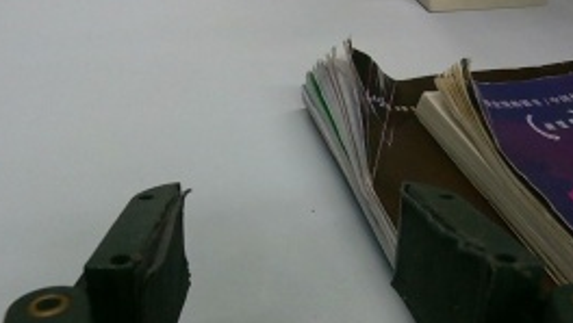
estimated depth of pixel (352, 18) (millimeters) ... 262
pixel (83, 241) camera distance (millimeters) ... 140
depth reading for pixel (185, 131) (millimeters) ... 181
pixel (53, 302) depth estimate (millimeters) ... 65
estimated depth of pixel (105, 122) (millimeters) ... 180
